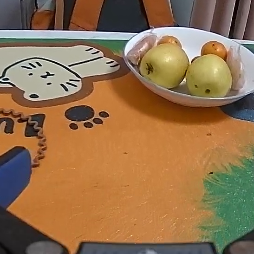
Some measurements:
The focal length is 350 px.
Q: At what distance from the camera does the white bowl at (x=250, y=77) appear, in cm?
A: 48.1 cm.
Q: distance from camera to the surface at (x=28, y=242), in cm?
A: 6.7 cm.
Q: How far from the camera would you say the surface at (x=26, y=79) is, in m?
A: 0.484 m.
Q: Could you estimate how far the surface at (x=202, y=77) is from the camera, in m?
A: 0.421 m.
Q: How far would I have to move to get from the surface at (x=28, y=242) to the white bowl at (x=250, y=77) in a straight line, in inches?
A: 18.5 in.
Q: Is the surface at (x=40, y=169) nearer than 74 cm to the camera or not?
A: Yes.
